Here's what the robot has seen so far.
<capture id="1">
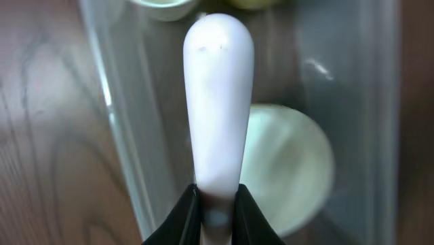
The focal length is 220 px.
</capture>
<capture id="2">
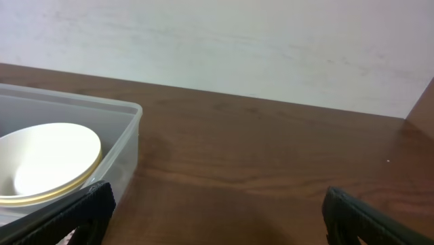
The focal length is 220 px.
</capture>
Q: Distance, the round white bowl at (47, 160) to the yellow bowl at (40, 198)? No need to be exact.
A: 0.10 m.
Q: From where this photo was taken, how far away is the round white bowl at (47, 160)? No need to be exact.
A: 0.29 m.
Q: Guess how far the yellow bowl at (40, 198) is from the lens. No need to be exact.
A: 0.20 m.
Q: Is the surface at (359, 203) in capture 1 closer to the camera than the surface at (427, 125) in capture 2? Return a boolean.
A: True
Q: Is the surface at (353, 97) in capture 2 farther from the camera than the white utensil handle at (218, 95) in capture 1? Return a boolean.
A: True
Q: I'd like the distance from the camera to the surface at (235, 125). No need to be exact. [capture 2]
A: 0.48 m.
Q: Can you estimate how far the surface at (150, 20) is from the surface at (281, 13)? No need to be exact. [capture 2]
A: 0.31 m.
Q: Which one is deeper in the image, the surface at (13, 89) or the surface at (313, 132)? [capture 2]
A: The surface at (313, 132).
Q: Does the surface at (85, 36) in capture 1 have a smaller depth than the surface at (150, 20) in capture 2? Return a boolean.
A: True
